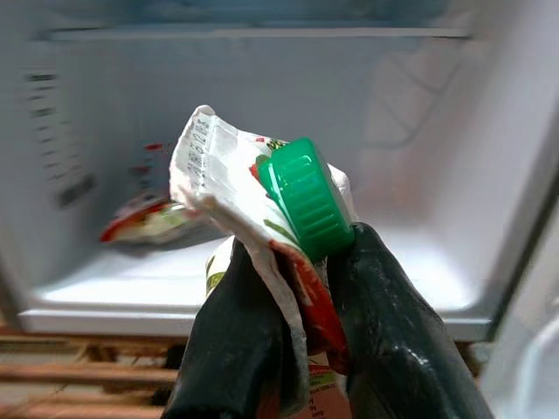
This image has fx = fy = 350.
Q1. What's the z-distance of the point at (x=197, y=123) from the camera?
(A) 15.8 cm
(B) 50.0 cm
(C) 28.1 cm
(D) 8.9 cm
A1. (D)

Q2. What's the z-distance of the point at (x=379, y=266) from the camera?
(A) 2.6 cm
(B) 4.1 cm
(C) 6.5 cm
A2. (C)

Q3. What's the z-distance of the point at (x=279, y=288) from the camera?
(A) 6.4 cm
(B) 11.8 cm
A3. (A)

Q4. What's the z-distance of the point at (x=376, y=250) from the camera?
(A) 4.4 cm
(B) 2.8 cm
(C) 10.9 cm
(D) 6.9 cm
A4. (D)

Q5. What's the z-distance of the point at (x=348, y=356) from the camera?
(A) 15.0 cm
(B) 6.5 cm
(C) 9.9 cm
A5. (B)

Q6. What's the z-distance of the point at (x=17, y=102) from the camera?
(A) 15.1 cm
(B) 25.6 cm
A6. (B)

